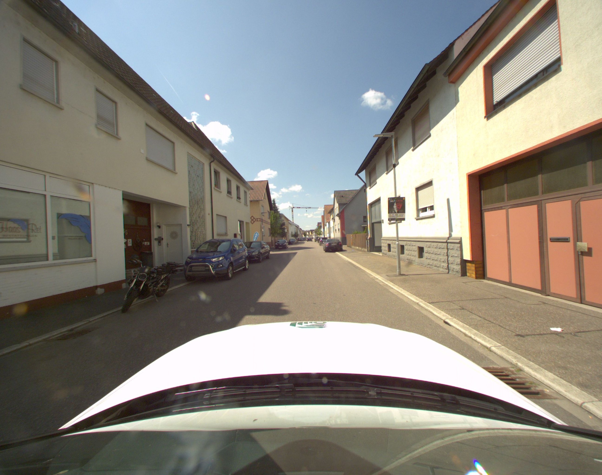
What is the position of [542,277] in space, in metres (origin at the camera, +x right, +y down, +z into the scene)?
(5.15, 0.88, 4.90)

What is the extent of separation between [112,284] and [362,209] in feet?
106

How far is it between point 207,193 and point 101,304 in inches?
373

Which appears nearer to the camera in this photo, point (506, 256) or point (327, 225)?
point (506, 256)

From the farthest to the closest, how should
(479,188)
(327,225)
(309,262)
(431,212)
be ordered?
(327,225), (309,262), (431,212), (479,188)

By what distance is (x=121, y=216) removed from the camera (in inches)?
302

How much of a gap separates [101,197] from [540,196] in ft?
38.0

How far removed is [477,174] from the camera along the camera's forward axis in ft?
22.0

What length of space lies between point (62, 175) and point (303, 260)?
11550 mm

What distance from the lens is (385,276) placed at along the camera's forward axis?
26.5 ft

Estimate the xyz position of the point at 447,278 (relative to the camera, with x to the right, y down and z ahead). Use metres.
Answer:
(4.33, 1.28, 6.84)

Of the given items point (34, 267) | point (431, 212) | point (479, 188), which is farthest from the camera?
point (431, 212)

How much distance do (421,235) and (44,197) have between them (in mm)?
12293

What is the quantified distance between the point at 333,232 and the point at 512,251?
4087 centimetres

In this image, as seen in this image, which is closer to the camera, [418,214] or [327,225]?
[418,214]

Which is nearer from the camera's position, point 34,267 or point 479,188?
point 34,267

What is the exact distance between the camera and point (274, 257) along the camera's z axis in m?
18.4

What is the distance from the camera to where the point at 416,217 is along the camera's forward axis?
33.1ft

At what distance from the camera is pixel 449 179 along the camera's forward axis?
7.66 m

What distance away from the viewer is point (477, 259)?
22.1 ft

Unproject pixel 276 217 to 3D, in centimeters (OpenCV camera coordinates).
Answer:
(-566, -362, 4434)

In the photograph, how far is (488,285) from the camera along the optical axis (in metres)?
5.80

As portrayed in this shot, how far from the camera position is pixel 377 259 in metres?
13.3
